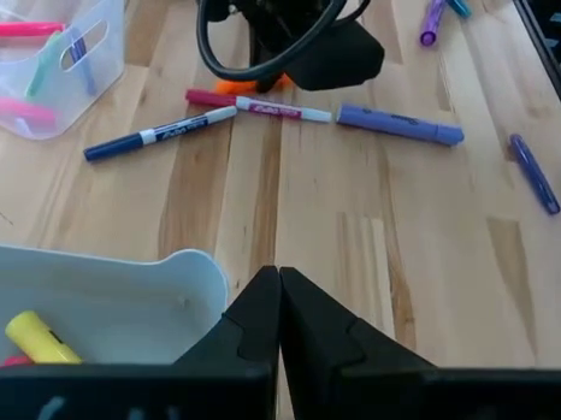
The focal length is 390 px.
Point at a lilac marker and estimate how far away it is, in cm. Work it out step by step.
Position in the image: (356, 116)
Endpoints: (338, 113), (462, 138)
Size in pixels = sqrt((462 - 338)**2 + (138 - 113)**2) = 126 px
Real size ~ 12.1 cm
Depth = focal length * real size / size in pixels = 390 * 12.1 / 126 = 37.5 cm
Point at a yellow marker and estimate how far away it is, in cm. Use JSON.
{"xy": [27, 330], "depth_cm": 22.1}
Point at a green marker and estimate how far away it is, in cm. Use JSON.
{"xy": [46, 55], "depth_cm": 27.4}
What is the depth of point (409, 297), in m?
0.29
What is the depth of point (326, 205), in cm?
31.9
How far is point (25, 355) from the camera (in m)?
0.23
